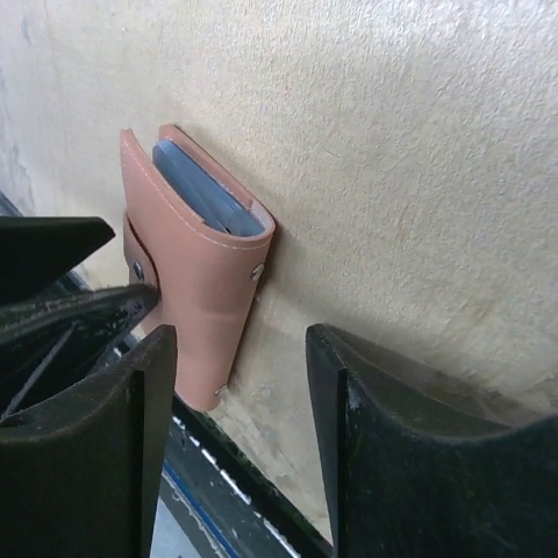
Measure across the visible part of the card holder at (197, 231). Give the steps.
True size: about 11.6 cm
Opposite edges: (196, 143), (206, 409)
Size in pixels = sqrt((206 - 196)^2 + (409 - 143)^2) = 266 px
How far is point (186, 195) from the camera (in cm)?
16.5
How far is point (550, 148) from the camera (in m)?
0.08
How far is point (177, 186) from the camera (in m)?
0.17
